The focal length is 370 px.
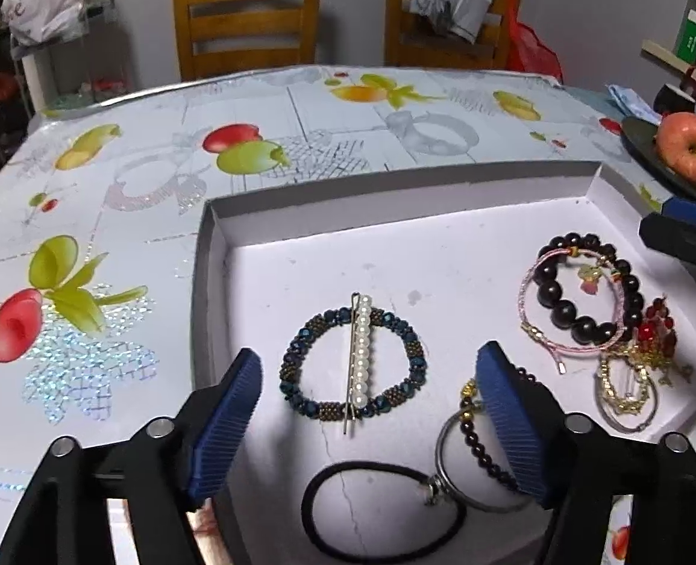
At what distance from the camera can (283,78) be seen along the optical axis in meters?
0.390

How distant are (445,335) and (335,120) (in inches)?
9.35

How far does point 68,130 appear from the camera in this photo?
314mm

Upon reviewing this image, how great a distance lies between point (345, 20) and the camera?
961 mm

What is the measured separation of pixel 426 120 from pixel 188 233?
0.251 m

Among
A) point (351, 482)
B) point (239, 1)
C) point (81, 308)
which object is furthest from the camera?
point (239, 1)

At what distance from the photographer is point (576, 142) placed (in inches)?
13.49

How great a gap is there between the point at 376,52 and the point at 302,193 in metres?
1.128

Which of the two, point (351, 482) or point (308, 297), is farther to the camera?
point (308, 297)

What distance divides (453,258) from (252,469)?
6.08 inches

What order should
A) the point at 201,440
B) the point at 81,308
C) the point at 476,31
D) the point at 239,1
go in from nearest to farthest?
the point at 201,440, the point at 81,308, the point at 239,1, the point at 476,31

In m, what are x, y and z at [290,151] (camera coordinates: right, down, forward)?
(-0.047, -0.104, 0.283)

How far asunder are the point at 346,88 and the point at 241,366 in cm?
36.6

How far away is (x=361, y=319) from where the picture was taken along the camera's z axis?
171 mm

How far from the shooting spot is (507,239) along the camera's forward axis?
0.730 feet

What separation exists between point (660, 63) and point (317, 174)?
1051mm

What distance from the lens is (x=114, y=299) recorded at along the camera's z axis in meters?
0.180

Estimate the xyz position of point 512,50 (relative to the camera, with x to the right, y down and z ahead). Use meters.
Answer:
(0.504, -0.716, 0.902)

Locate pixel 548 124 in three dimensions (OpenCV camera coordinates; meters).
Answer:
(0.236, -0.184, 0.364)

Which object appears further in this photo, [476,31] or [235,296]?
[476,31]

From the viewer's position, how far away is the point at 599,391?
0.154 metres

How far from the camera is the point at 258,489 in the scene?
0.409 feet

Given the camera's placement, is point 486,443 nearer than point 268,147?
Yes
